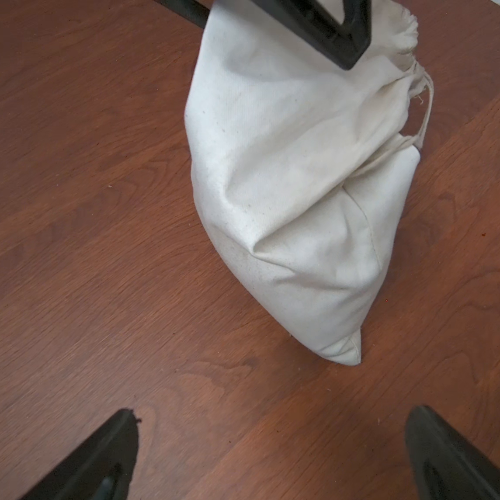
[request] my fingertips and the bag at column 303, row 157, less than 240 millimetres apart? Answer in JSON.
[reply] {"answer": true}
